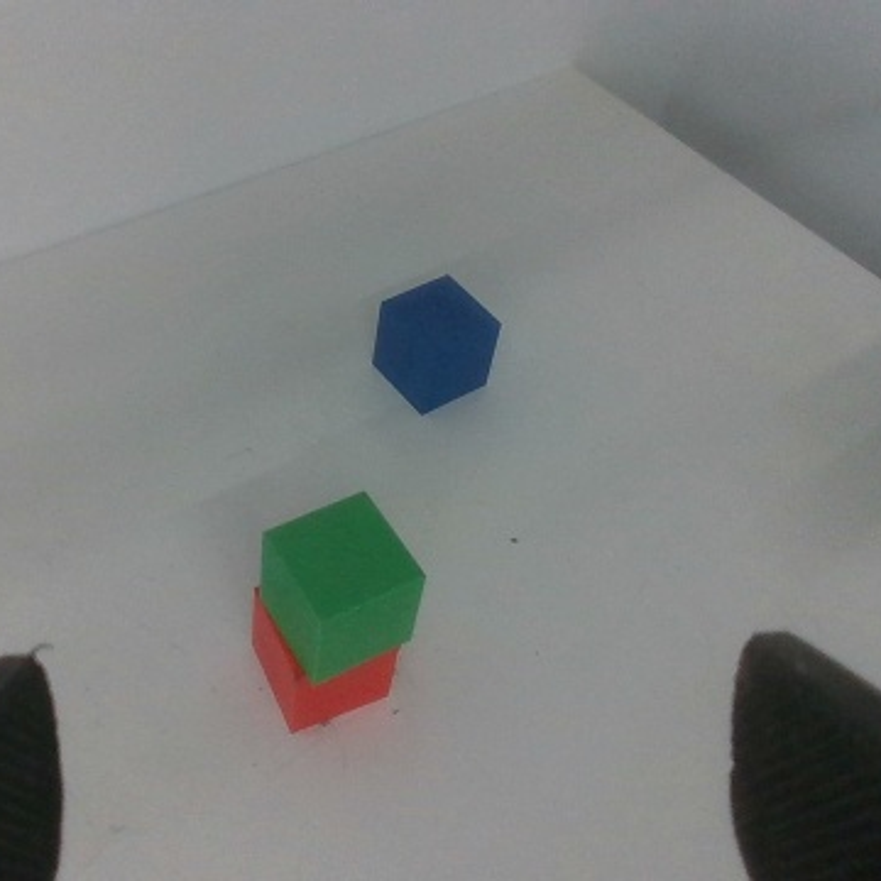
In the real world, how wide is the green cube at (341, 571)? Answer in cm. 6.5 centimetres
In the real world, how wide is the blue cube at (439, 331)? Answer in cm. 7.1 centimetres
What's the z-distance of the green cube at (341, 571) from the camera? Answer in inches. 17.5 inches
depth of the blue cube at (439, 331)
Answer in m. 0.610 metres
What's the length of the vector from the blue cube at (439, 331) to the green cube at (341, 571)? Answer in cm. 20.6 centimetres
